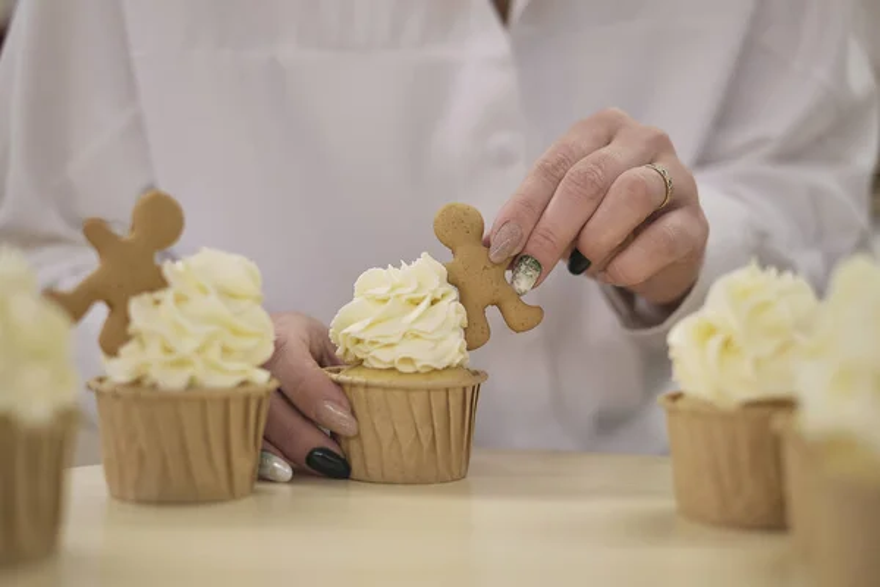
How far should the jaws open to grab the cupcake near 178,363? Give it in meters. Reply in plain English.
About 0.07 meters across.
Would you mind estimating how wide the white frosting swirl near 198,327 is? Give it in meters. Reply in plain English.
0.07 meters or so.
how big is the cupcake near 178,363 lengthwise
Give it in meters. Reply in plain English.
About 0.12 meters.
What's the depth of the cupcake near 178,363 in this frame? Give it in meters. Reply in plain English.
Around 0.57 meters.
